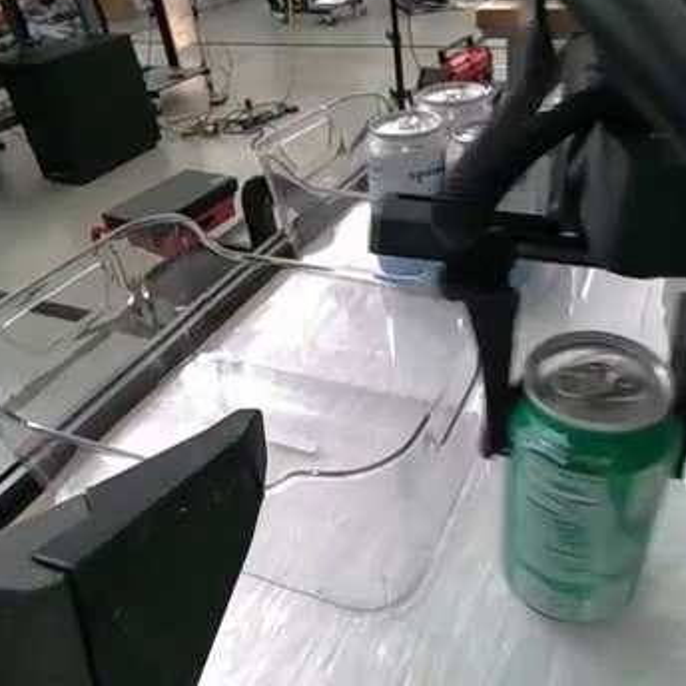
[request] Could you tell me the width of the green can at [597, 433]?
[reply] around 2.1 in
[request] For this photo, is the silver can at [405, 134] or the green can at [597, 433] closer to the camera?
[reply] the green can
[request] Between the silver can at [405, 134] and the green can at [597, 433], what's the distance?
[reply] around 12.6 in
